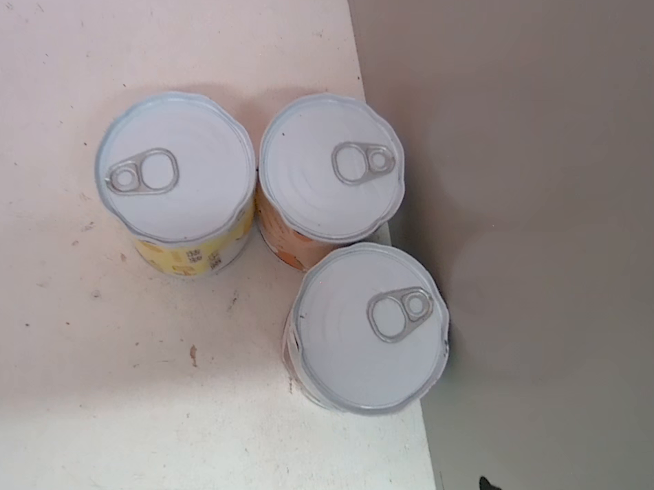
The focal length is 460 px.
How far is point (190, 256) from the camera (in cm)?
22.6
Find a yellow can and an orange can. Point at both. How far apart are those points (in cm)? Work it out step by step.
Yellow can: pixel (175, 165), depth ≈ 21.9 cm
Orange can: pixel (329, 168), depth ≈ 22.9 cm
Difference in the image plane ≈ 7.4 cm
Depth difference = 22.9 − 21.9 = 1.0 cm
Straight-line distance = √(difference in the image plane² + depth difference²) = √(7.4² + 1.0²) = 7.5 cm
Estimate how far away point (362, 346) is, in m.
0.210
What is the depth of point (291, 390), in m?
0.260
